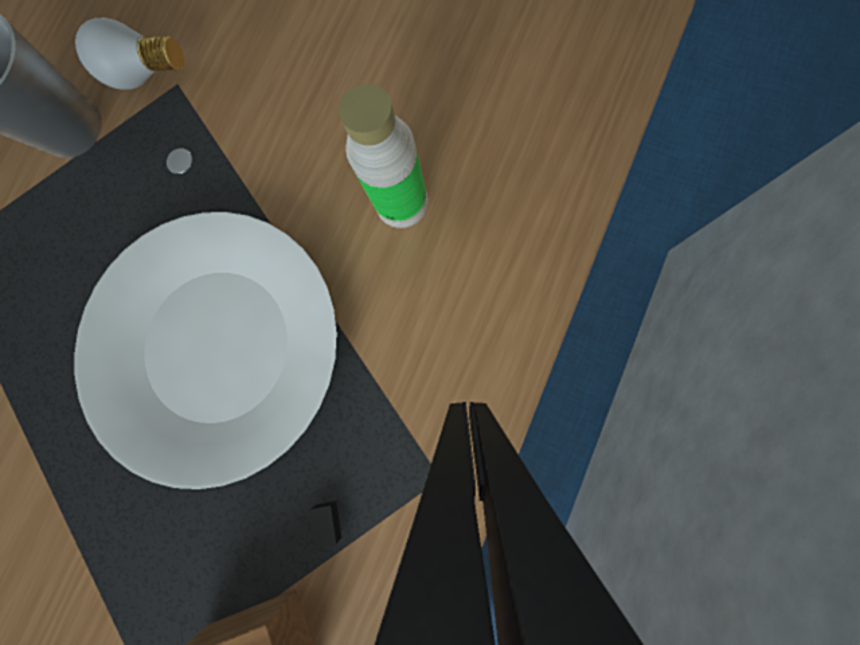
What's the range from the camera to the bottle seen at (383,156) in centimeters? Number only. 25.4
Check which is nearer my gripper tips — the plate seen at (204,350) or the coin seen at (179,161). plate
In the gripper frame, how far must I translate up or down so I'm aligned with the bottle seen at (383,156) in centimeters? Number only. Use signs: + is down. -5.3
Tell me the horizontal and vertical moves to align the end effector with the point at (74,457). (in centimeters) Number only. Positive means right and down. (-31.2, 18.3)
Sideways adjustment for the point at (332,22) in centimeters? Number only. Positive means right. -10.3
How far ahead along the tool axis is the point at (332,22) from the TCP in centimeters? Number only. 37.5
